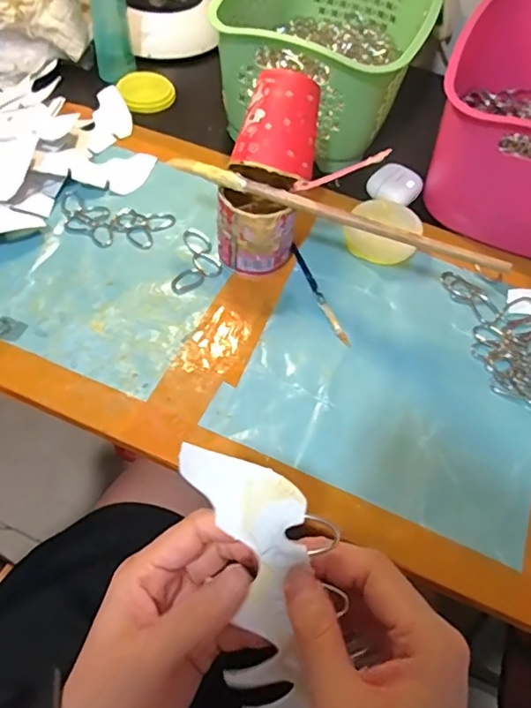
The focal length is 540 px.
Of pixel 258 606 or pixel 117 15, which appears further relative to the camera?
pixel 117 15

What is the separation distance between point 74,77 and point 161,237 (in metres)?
0.262

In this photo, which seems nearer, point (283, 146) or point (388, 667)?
point (388, 667)

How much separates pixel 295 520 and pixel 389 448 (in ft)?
0.525

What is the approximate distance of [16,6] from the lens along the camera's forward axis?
0.536 metres

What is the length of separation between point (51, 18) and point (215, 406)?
0.456m

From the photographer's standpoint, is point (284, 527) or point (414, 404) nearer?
point (284, 527)

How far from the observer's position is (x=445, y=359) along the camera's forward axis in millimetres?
438

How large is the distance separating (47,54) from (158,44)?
0.123m

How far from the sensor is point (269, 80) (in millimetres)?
404

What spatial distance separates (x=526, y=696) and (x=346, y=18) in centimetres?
74.0

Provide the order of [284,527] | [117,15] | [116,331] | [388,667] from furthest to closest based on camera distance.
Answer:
[117,15]
[116,331]
[284,527]
[388,667]

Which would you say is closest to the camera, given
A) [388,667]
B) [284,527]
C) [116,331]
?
[388,667]

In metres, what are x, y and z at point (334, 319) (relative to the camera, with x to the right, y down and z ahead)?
(0.058, -0.029, 0.449)

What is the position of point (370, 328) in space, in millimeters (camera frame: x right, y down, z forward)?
(87, -21, 448)

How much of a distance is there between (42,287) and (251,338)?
7.10 inches

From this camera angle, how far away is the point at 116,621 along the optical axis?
0.826 feet

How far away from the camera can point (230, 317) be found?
17.49 inches

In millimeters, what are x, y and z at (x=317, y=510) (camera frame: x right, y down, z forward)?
(34, 105, 361)

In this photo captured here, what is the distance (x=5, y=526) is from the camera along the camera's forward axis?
3.520 ft

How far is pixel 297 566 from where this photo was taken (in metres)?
0.248

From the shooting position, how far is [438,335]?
17.73 inches

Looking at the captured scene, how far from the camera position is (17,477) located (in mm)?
1129
